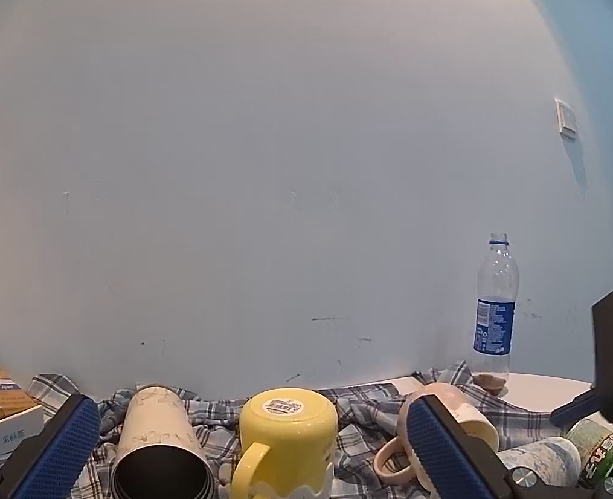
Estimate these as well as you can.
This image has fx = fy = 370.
closer one (pixel (349,288), pixel (90,377)): Pixel (90,377).
excess range of pixel (515,44) relative to the steel tumbler @ (160,461): 16.9 in.
the yellow mug @ (290,450) depth from viewpoint: 9.9 in.
pixel (25,117) camera range: 14.8 in.
depth reading for pixel (379,337): 22.2 in.
pixel (483,422) observed depth: 10.3 in.
pixel (44,18) depth (from camera): 14.6 in.
